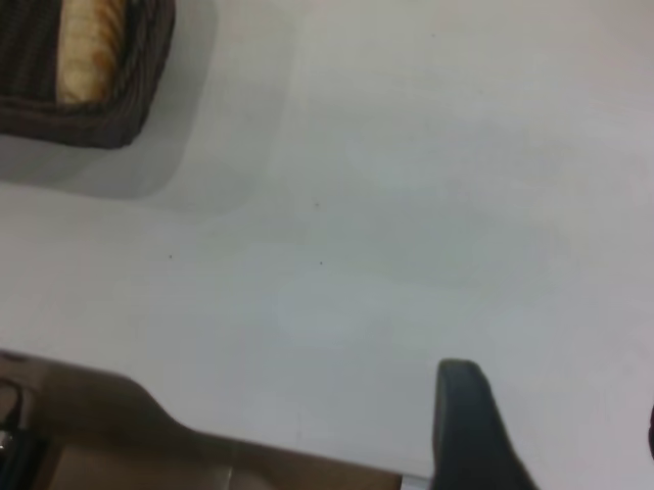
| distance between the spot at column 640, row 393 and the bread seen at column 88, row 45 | 423 mm. |
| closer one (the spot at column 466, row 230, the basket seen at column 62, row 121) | The basket seen at column 62, row 121. |
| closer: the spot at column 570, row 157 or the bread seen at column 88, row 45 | The bread seen at column 88, row 45. |
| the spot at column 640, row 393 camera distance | 408 mm. |
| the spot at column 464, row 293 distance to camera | 429 mm. |
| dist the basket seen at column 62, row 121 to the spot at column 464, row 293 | 280 mm. |
